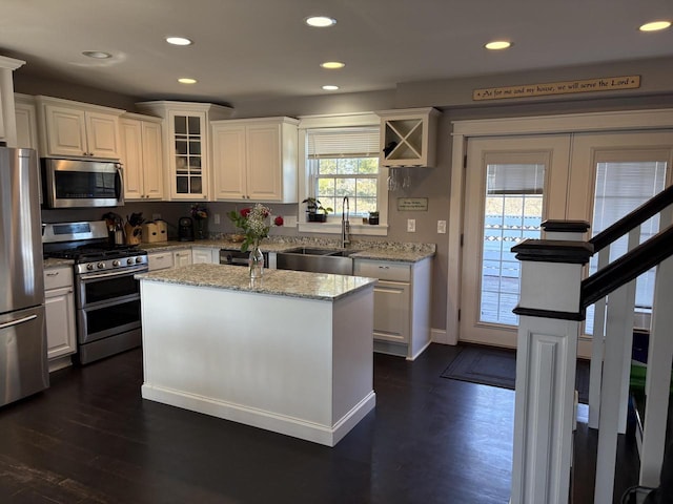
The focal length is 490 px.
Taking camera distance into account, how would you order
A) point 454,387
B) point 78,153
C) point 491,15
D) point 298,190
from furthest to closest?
point 298,190
point 78,153
point 454,387
point 491,15

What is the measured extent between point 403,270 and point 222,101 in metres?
2.97

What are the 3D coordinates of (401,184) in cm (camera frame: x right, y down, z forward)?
(64, -68, 484)

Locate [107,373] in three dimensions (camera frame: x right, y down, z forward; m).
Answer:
(-1.89, 1.00, 4.00)

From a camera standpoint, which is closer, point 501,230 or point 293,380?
point 293,380

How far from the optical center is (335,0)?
2.57m

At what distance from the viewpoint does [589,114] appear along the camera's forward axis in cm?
401

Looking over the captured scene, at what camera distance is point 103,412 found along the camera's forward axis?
3.29 m

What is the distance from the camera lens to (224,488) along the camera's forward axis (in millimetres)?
2453

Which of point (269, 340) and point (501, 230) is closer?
point (269, 340)

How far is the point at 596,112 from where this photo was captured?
398cm

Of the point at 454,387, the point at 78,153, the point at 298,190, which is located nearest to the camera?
the point at 454,387

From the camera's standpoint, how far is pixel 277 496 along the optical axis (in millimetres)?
2395

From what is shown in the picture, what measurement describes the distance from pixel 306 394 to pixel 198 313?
3.02ft

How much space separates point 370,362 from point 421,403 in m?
0.50

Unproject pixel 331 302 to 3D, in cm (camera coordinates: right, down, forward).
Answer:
(-3, 29, 279)

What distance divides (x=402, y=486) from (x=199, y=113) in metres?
4.45

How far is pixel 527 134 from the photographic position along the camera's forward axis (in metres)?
4.30

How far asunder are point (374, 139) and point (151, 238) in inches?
107

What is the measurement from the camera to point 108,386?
372cm

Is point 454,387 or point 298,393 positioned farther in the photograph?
point 454,387

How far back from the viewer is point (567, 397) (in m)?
1.20

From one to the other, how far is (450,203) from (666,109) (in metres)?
1.82
